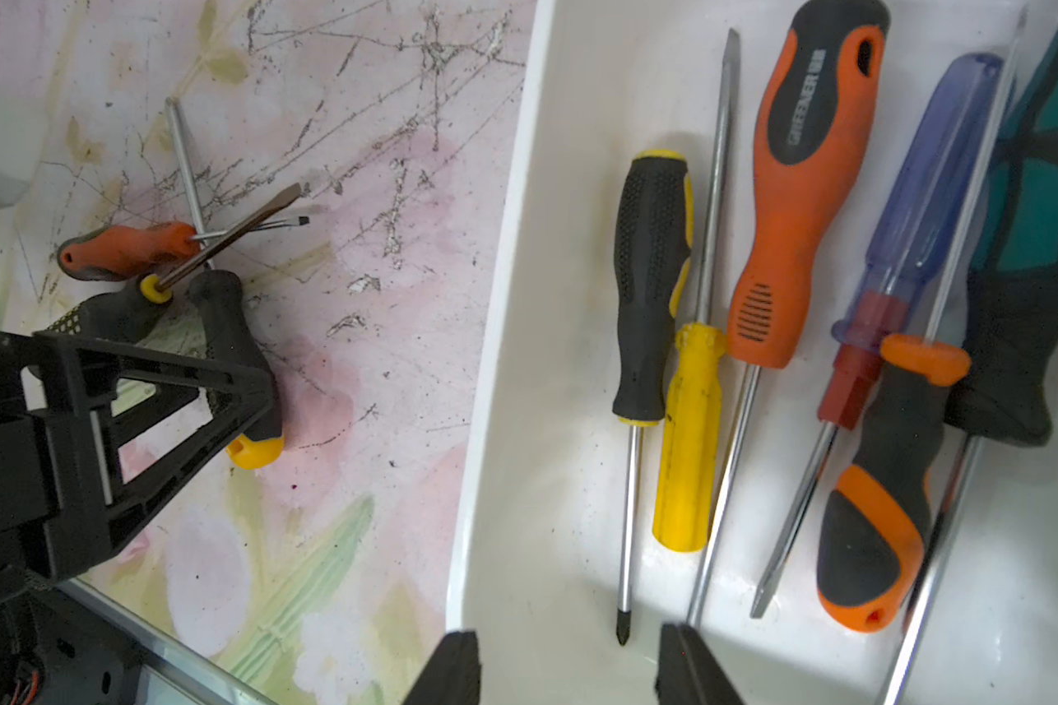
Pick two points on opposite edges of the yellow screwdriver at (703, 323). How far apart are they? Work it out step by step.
Actual span ≈ 16.3 cm
Edges: (678, 551), (737, 33)
Span in the image = √((737 - 678)² + (551 - 33)²) = 521 px
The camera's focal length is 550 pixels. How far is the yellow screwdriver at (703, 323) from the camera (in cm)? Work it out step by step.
Depth = focal length × actual span / span in the image = 550 × 16.3 / 521 = 17.2 cm
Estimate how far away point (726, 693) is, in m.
0.077
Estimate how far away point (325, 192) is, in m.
0.255
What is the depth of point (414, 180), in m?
0.238
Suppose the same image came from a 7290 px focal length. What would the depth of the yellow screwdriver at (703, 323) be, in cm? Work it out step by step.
Depth = focal length × actual span / span in the image = 7290 × 16.3 / 521 = 228.1 cm
